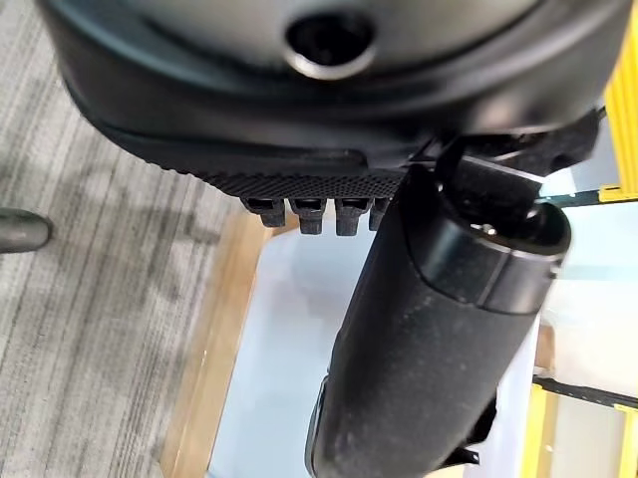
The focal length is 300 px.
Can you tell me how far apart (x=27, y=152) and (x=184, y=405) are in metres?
0.470

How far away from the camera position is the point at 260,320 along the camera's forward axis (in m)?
0.461

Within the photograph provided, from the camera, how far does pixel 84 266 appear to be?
1.528 ft

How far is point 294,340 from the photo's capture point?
38.0cm

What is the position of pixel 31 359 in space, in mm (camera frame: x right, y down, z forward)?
(-438, 155, 431)

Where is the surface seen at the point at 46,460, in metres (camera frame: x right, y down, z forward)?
(-0.433, 0.312, 0.442)

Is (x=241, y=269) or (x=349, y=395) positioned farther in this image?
(x=241, y=269)

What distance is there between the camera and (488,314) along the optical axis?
0.064 metres

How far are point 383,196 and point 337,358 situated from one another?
0.210 ft

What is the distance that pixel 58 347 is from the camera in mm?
450

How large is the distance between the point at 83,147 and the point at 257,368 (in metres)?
0.426

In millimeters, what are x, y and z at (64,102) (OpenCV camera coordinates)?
(-400, -223, 442)

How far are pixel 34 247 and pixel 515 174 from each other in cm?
58.8

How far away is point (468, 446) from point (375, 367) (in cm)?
3.8

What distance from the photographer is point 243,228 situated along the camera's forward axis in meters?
0.590

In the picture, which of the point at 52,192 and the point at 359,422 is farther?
the point at 52,192

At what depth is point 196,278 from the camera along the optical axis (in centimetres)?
56.8

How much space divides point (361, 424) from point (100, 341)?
55.7 centimetres

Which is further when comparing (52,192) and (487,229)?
(52,192)

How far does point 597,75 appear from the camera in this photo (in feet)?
0.148

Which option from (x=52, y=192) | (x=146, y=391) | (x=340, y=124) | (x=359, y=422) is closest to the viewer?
(x=340, y=124)

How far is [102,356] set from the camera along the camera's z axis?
0.483 metres

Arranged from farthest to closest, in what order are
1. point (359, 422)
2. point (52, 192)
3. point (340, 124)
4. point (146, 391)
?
point (146, 391), point (52, 192), point (359, 422), point (340, 124)
